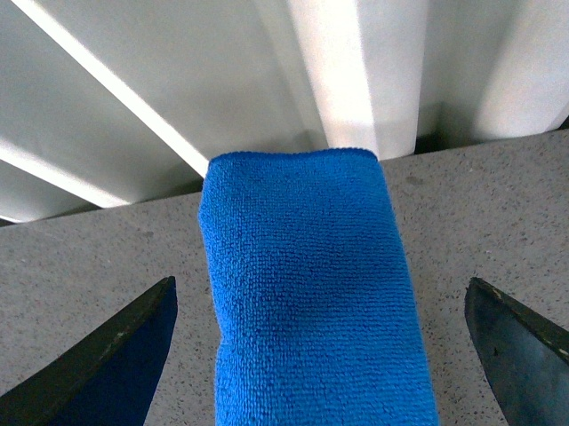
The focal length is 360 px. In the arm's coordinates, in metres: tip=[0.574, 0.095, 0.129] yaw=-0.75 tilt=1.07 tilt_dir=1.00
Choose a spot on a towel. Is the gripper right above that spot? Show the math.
Towel: pixel (321, 346)
Spot straight below the gripper: (347, 337)
Error right in the picture ≈ -0.011 m
Error up in the picture ≈ -0.004 m
Picture right, in the arm's axes = (cos(yaw), sin(yaw)) = (cos(-0.75), sin(-0.75)) = (0.732, -0.682)
Picture up, in the arm's axes = (-sin(yaw), cos(yaw)) = (0.682, 0.732)
Move = error right × picture right + error up × picture up = -0.011 × (0.732, -0.682) + (-0.004) × (0.682, 0.732) = (-0.011, 0.005) m
Target = tip + move = (0.574, 0.095) + (-0.011, 0.005) = (0.563, 0.100) m
Distance to move = √((-0.011)² + 0.005²) = 0.012 m
Lined up (within 0.02 m)? 0.012 < 0.02, so yes
